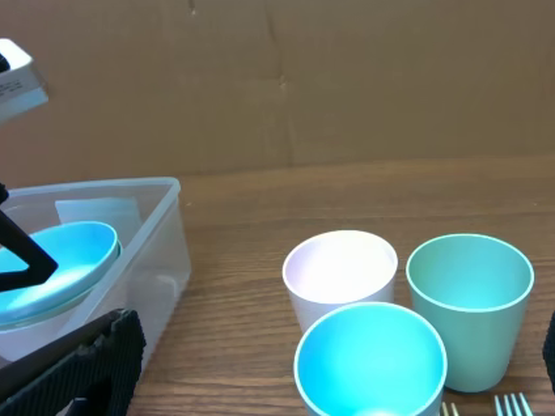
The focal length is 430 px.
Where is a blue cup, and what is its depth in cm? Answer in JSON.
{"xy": [372, 352], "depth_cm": 25.1}
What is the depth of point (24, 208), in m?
0.400
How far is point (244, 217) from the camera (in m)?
0.518
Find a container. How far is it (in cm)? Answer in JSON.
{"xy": [134, 204], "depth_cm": 40.2}
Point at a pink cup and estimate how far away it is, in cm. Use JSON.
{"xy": [339, 266], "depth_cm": 31.7}
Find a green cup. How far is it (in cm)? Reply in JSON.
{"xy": [467, 271], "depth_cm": 30.6}
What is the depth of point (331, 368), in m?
0.244
